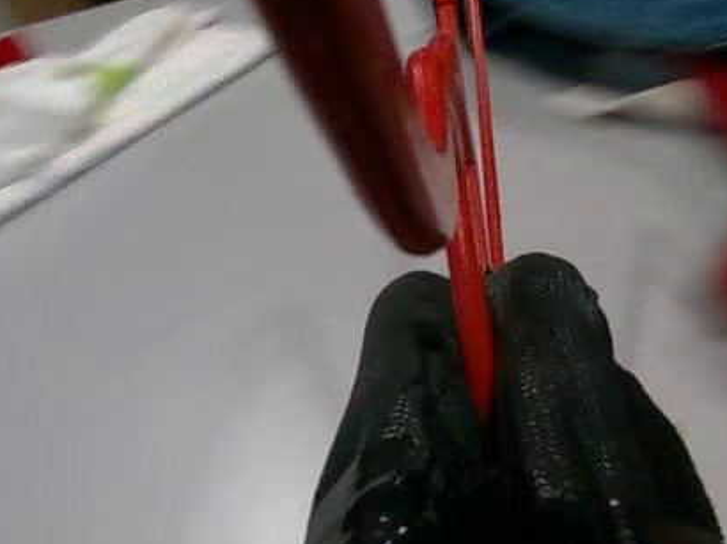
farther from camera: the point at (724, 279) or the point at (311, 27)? The point at (724, 279).
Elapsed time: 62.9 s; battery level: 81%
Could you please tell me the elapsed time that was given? The elapsed time given is 62.9 s.
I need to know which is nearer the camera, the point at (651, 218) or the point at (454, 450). The point at (454, 450).
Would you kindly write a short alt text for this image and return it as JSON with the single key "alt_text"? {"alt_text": "Black gripper fingers holding a slim red object over a pale grey-white surface"}
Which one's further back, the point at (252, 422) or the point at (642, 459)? The point at (252, 422).
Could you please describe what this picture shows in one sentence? Two shiny black gripper fingers hold a thin bright red object above a pale surface, with a dark red rounded bar in front and blurry items in the background.
